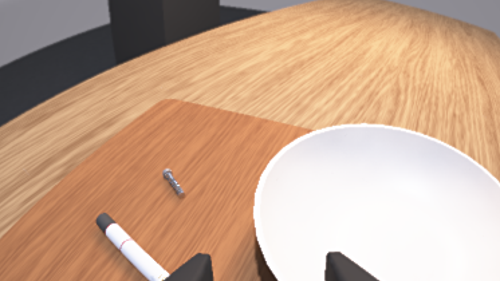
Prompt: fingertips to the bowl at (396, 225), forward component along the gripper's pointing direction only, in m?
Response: 0.068 m

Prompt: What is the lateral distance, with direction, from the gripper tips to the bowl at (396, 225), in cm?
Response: right by 8.7 cm

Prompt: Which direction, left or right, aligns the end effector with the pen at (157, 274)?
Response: left

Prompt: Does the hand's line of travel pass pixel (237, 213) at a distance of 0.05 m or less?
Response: yes

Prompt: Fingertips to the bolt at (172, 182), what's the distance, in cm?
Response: 12.1 cm

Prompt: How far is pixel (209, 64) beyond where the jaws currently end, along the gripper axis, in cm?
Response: 33.0 cm

